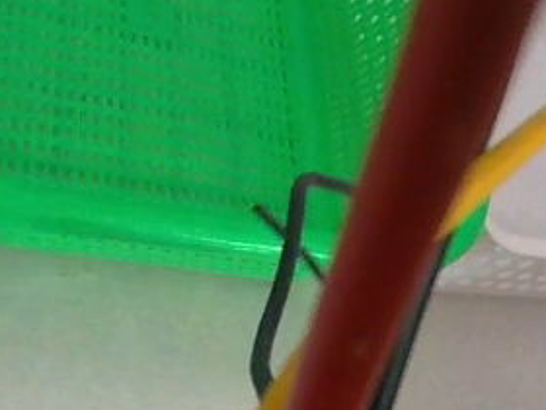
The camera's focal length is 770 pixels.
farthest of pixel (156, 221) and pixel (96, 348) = pixel (96, 348)
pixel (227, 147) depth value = 17 inches
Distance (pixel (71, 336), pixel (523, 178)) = 13 inches
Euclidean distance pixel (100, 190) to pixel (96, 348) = 3 inches
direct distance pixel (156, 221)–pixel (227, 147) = 6 inches
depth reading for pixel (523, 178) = 21 inches
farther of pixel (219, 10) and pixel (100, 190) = pixel (219, 10)
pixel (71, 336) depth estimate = 13 inches
